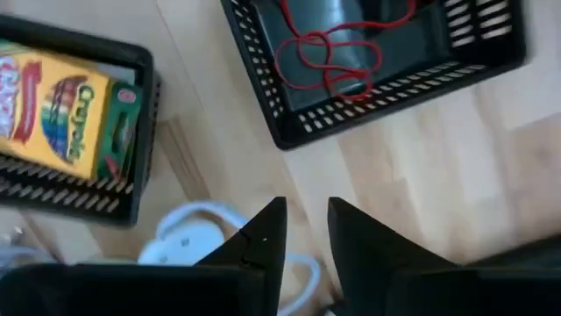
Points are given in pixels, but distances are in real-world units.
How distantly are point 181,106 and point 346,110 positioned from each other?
0.12m

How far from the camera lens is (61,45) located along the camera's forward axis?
6.55 inches

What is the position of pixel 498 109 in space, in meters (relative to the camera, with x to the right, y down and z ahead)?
(0.172, -0.040, 0.223)

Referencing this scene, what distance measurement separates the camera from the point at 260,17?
19.9cm

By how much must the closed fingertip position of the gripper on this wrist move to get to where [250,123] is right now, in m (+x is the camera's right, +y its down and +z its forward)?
(-0.034, -0.046, 0.112)

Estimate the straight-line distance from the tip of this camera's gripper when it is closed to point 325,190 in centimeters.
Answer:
13.0

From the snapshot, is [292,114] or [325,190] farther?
[325,190]

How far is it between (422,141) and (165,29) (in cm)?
21.3

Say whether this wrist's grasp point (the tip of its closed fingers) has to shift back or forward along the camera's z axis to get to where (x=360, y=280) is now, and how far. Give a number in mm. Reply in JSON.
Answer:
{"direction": "back", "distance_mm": 36}

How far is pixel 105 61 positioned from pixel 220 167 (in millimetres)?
106

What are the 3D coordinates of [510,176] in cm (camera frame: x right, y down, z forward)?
(19.4, 1.5, 23.8)

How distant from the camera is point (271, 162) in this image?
0.752ft

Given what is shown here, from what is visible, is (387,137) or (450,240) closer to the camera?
(387,137)

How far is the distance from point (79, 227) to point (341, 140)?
231mm

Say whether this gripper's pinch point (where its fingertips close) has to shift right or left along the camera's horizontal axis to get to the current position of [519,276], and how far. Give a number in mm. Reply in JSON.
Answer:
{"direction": "right", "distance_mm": 18}

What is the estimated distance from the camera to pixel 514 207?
245 mm

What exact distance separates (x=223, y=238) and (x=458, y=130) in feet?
0.69

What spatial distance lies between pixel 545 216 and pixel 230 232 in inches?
10.88

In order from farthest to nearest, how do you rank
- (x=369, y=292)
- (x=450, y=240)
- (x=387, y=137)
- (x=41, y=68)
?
(x=450, y=240) > (x=387, y=137) > (x=41, y=68) > (x=369, y=292)

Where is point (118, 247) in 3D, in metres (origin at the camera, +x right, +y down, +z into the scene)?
(-0.140, 0.075, 0.244)

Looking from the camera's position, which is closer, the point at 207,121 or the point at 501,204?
the point at 207,121

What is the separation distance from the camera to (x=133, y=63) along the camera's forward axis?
179 mm

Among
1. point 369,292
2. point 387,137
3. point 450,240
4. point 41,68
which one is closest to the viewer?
point 369,292

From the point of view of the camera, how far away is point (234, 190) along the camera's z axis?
234 mm

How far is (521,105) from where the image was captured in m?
0.22

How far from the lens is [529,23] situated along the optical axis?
0.21 meters

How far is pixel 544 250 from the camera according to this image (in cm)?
24.2
